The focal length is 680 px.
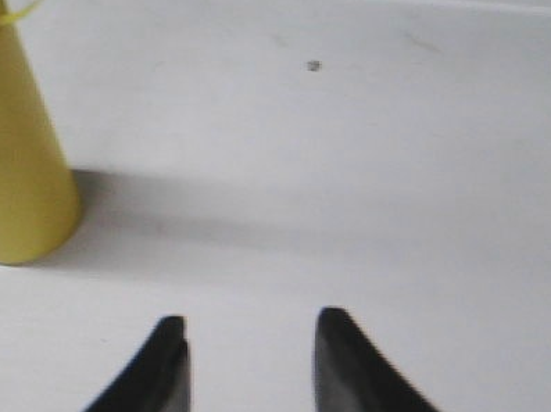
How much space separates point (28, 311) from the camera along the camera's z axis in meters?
0.334

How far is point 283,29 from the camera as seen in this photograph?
45.3 cm

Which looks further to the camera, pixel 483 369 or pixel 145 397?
pixel 483 369

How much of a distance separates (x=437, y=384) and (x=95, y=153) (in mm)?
221

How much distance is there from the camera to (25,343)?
0.325 meters

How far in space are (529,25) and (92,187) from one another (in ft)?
1.015

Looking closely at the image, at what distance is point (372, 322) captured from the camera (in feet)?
1.131

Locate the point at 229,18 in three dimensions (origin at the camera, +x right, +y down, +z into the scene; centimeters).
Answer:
(-3.1, -12.6, 45.5)

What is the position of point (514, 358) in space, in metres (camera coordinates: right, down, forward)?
(0.115, 0.073, 0.339)

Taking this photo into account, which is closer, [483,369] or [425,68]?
[483,369]

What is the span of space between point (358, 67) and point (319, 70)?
0.083 feet

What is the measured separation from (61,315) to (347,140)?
0.617ft

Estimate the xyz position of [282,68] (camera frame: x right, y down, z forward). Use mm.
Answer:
(4, -88, 434)

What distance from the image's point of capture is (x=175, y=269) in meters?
0.353

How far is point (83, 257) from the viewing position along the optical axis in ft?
1.155

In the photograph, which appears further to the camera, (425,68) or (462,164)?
(425,68)

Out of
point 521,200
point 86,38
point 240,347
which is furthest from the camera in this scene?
point 86,38

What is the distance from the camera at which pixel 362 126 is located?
0.412m

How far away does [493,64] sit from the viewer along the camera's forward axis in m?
0.446

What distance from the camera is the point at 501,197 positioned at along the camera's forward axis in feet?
1.279

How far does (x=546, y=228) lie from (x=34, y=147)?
269mm

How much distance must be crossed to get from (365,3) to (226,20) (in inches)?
3.84

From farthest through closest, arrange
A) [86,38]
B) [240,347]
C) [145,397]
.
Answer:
[86,38] → [240,347] → [145,397]
